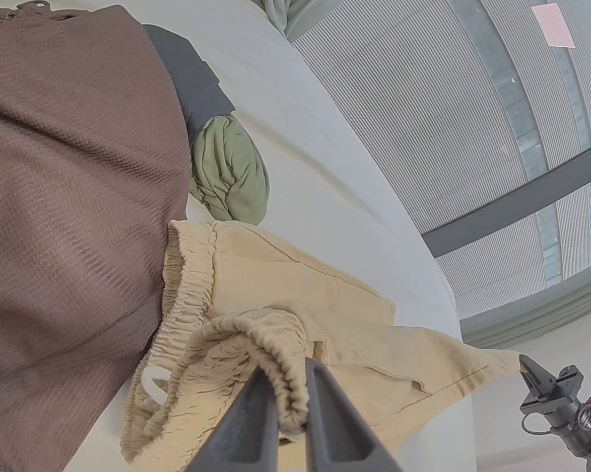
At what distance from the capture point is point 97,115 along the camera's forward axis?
0.126 m

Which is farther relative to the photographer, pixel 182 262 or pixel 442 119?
pixel 442 119

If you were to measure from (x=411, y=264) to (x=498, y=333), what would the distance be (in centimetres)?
138.4

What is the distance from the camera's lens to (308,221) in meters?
0.396

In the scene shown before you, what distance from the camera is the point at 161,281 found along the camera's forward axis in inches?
6.21

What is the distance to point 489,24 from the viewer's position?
2.511 ft

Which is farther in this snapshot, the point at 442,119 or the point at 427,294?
the point at 442,119

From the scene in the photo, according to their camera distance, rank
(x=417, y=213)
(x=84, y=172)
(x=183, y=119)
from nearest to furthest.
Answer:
(x=84, y=172), (x=183, y=119), (x=417, y=213)

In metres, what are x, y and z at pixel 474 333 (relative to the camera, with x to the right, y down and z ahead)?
(1.250, 0.689, 1.561)

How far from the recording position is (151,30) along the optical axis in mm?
193

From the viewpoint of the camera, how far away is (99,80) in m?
0.128

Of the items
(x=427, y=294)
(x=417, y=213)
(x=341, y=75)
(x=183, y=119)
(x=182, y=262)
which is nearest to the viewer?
(x=182, y=262)

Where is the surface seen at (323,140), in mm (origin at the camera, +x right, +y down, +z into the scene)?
(67, -224, 588)

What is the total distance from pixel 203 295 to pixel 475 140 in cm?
143.6

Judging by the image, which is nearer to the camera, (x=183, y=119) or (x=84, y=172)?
(x=84, y=172)

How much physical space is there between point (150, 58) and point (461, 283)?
73.00 inches

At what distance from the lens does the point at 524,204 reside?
111.9cm

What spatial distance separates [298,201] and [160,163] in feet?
0.802

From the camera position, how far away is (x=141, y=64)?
0.162 m

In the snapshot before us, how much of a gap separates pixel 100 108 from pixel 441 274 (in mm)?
1589

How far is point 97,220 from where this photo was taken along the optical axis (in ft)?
0.403

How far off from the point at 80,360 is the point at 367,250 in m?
0.517

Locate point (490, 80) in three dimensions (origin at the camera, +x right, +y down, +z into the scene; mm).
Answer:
(908, -709, 920)
